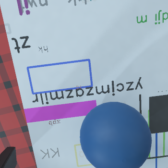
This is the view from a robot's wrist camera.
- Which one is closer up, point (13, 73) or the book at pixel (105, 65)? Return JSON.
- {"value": "book at pixel (105, 65)"}
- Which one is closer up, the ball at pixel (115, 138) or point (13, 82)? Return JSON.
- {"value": "ball at pixel (115, 138)"}
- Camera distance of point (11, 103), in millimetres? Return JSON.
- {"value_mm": 149}
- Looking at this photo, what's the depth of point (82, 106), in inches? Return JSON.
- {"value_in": 4.5}
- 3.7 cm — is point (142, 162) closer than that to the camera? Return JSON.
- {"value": false}
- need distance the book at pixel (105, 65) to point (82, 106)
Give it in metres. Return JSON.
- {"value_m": 0.031}
